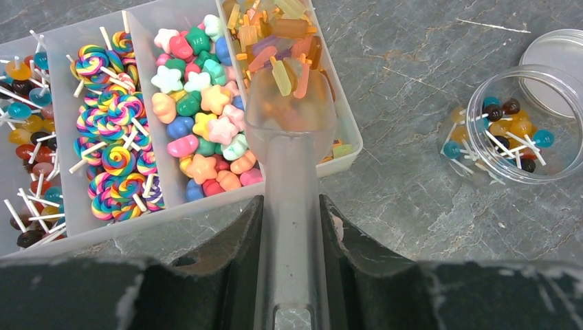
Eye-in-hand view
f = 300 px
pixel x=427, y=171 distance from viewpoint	26 cm
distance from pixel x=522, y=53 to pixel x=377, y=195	19 cm
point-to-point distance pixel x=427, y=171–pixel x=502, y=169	5 cm
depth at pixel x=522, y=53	27 cm
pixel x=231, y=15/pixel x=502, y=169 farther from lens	Pixel x=231, y=15
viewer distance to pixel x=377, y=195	25 cm
